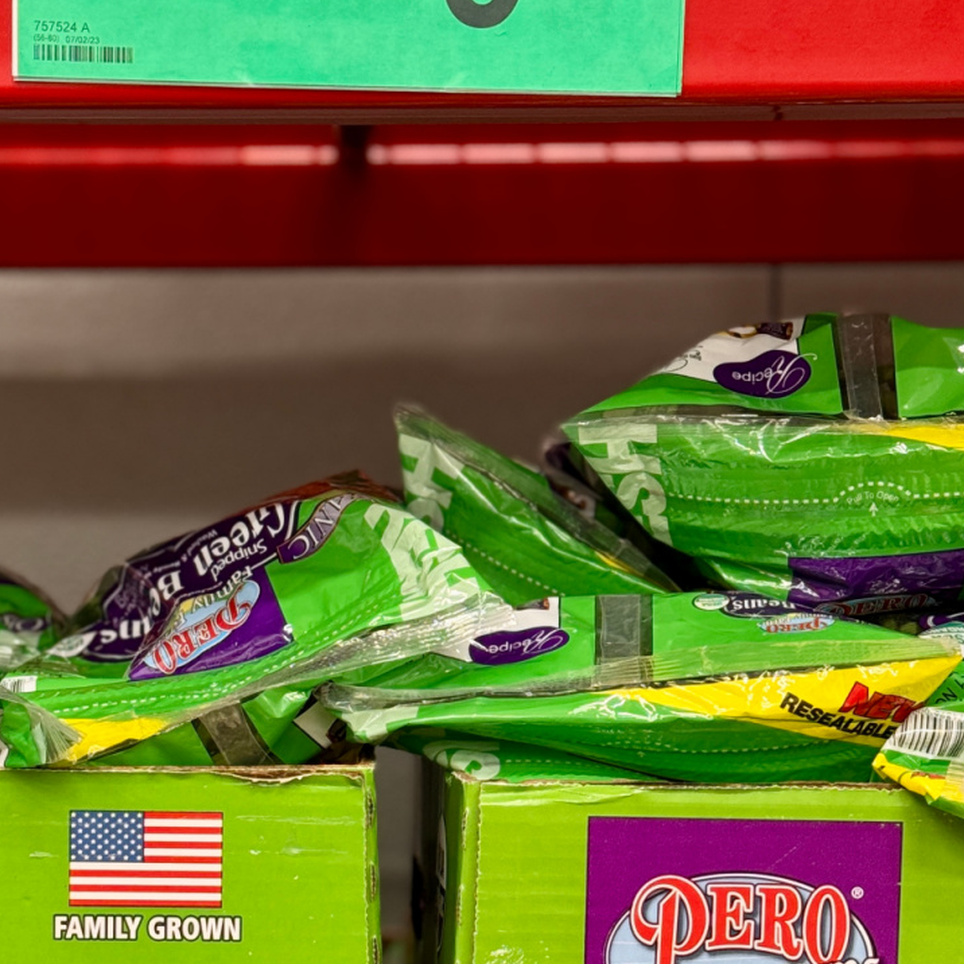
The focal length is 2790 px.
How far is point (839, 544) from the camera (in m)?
1.129
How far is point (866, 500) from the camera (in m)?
1.123
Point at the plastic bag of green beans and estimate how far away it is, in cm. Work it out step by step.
Pixel: (663, 690)
Edge pixels: (327, 694), (943, 680)
Size in pixels = sqrt((943 - 327)^2 + (694 - 680)^2) = 616 px
Real size: about 23.7 cm
Depth = focal length * real size / size in pixels = 2790 * 23.7 / 616 = 107.3 cm
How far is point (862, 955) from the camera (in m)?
1.022
